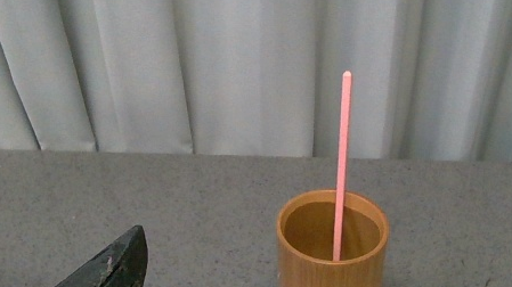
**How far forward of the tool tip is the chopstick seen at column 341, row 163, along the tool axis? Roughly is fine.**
0.22 m forward.

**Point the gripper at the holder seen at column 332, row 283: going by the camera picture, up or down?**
Should be down.

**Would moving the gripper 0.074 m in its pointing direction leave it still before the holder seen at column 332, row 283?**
yes

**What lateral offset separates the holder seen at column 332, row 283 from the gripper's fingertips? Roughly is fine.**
0.02 m right to line up with the holder seen at column 332, row 283.

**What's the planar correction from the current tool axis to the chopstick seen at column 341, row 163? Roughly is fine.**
To line the gripper up with the chopstick seen at column 341, row 163 in its own frame, it should move 0.03 m right and 0.13 m down.

